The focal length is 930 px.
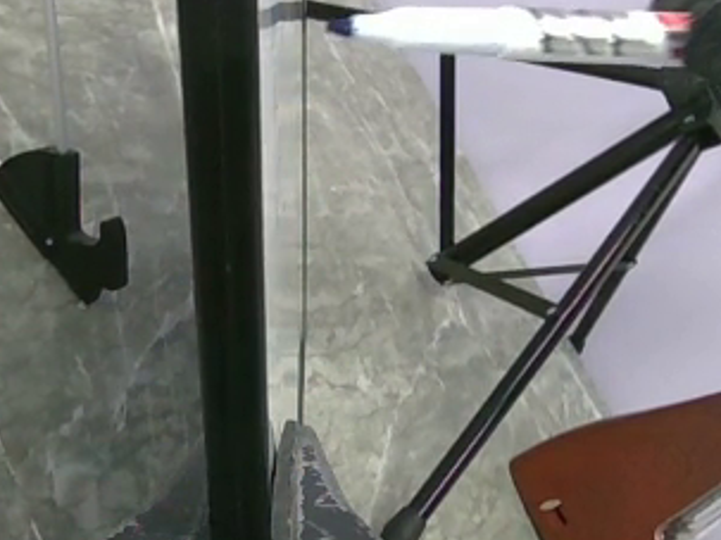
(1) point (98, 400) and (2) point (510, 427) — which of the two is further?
(2) point (510, 427)

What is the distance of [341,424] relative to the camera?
1.663ft

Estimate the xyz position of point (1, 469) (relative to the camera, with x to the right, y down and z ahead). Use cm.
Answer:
(-13.2, 7.3, 33.0)

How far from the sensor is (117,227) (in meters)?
0.399

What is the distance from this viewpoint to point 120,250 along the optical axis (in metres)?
0.403

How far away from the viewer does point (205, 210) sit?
0.074 m

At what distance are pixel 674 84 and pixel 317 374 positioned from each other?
0.269m

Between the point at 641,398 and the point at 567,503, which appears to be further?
the point at 641,398

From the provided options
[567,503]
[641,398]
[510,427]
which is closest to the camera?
[567,503]

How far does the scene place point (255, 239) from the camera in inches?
2.97

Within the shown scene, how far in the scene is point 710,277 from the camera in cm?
81.6

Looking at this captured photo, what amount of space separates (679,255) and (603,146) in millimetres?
121

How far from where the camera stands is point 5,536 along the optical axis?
0.317 m

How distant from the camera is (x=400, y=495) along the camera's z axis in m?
0.514

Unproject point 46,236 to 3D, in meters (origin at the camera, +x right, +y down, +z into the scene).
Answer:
(-0.136, -0.014, 0.398)

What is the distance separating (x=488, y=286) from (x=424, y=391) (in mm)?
91

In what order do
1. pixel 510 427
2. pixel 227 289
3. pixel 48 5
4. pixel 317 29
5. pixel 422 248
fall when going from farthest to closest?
pixel 317 29 → pixel 422 248 → pixel 510 427 → pixel 48 5 → pixel 227 289

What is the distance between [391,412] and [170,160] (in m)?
0.194

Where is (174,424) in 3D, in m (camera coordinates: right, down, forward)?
(-0.083, 0.069, 0.411)

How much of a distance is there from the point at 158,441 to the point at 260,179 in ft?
1.124

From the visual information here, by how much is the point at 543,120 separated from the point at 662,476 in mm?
417

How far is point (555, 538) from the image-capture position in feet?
1.963

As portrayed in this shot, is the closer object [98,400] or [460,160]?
[98,400]
